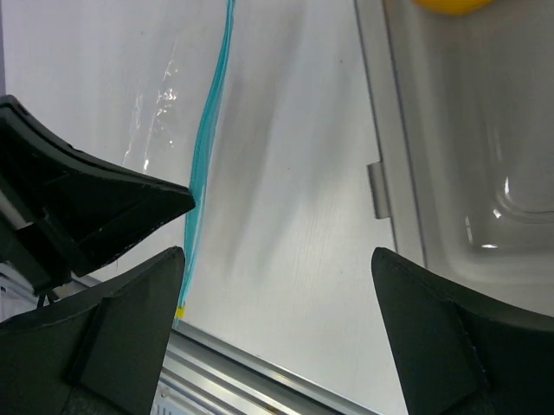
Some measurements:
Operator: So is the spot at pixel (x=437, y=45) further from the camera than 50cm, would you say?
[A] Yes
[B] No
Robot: [B]
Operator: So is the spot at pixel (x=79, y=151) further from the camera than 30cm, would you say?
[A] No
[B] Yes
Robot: [A]
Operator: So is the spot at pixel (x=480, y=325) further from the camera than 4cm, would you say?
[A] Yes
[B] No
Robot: [A]
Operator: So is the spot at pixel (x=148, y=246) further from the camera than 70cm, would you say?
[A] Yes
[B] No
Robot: [B]
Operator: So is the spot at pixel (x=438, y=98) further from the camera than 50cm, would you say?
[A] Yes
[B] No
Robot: [B]
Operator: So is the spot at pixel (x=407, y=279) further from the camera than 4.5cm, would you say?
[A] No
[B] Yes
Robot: [B]
